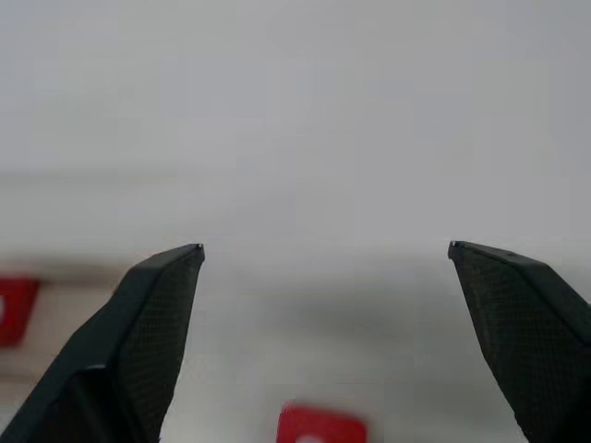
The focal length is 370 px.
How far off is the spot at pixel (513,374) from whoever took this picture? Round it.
I'd say 3 inches.

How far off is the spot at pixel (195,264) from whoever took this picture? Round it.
I'd say 4 inches.

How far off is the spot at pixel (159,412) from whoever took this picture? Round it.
I'd say 3 inches.

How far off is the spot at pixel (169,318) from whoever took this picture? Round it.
I'd say 3 inches.

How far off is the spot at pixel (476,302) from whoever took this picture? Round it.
I'd say 4 inches.

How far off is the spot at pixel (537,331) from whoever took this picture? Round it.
I'd say 3 inches.

